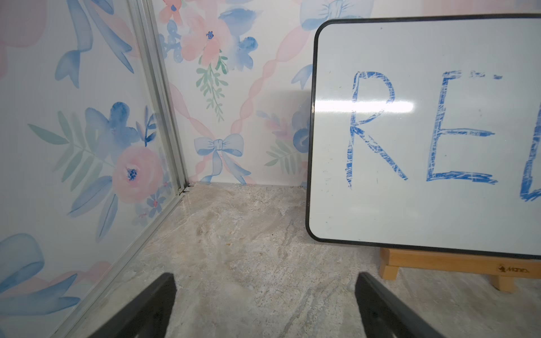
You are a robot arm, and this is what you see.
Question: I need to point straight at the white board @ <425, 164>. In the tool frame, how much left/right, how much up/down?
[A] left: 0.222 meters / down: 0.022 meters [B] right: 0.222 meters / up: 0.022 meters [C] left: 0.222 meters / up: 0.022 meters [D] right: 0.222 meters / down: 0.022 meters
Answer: [D]

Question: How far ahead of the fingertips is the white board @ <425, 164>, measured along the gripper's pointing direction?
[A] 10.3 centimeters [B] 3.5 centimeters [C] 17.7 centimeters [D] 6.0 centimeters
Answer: [C]

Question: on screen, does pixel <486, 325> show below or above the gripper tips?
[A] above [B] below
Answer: [B]

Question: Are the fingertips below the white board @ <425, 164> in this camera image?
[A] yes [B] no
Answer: [A]

